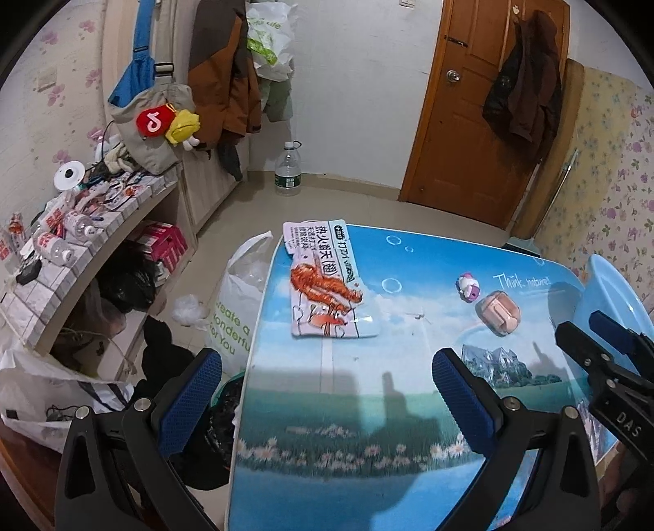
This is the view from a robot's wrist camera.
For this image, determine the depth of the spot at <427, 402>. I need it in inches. 6.3 in
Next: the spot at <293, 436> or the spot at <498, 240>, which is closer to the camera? the spot at <293, 436>
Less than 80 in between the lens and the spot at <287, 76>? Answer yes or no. yes
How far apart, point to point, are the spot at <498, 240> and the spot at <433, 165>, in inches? 26.9 in
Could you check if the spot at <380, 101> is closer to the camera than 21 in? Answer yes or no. no
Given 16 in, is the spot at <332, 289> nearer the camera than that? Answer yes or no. yes
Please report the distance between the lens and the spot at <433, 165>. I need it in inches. 52.2 in
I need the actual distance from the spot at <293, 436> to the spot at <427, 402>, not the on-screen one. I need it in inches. 4.0 in
